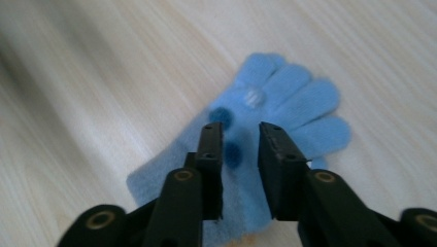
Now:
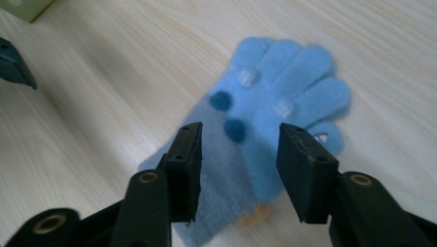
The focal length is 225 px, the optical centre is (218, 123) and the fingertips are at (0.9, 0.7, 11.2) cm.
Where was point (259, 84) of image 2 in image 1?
[262, 108]
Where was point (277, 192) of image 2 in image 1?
[266, 223]
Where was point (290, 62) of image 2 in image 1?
[297, 92]
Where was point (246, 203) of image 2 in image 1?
[235, 231]
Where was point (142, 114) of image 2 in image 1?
[131, 112]
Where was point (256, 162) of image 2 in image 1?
[248, 190]
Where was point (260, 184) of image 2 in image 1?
[252, 215]
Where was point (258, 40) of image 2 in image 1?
[267, 58]
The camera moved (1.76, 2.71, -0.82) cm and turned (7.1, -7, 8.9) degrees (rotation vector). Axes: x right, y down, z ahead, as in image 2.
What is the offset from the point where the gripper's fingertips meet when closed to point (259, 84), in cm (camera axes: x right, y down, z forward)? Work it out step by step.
In image 1: (262, 108)
Lens distortion: small
Without the rotation = (262, 108) rotated by (-7.1, 7, -8.9) degrees = (290, 127)
Parallax in y = 127 - 84 = 43 px
Pixels from centre = 127 - 123 = 4 px
Depth = (focal length * move down - pixels from centre * move ahead) / parallax = (225 * 2.71 - 4 * (-0.82)) / 43 = (609.75 - (-3.28)) / 43 = 613.03 / 43 = 14.3 cm
Right of the camera = (x - centre x) * depth / focal length = (259 - 218) * 14.3 / 225 = 2.6 cm
Down from the camera = (y - centre y) * depth / focal length = (84 - 123) * 14.3 / 225 = -2.5 cm
From the fingertips = (right, down, depth) - fingertips = (2.6, -2.5, 14.3) - (0.9, 0.7, 11.2) = (1.7, -3.2, 3.1) cm
Would the fingertips close on that exact spot? no
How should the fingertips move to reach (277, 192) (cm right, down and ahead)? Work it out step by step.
In image 1: (266, 223)
Lens distortion: small
Without the rotation = (266, 223) rotated by (-7.1, 7, -8.9) degrees = (319, 251)
Parallax in y = 251 - 192 = 59 px
Pixels from centre = 251 - 123 = 128 px
Depth = (focal length * move down - pixels from centre * move ahead) / parallax = (225 * 2.71 - 128 * (-0.82)) / 59 = (609.75 - (-104.96)) / 59 = 714.71 / 59 = 12.1 cm
Right of the camera = (x - centre x) * depth / focal length = (277 - 218) * 12.1 / 225 = 3.2 cm
Down from the camera = (y - centre y) * depth / focal length = (192 - 123) * 12.1 / 225 = 3.7 cm
From the fingertips = (right, down, depth) - fingertips = (3.2, 3.7, 12.1) - (0.9, 0.7, 11.2) = (2.3, 3.0, 0.9) cm
Would the fingertips close on that exact spot? no
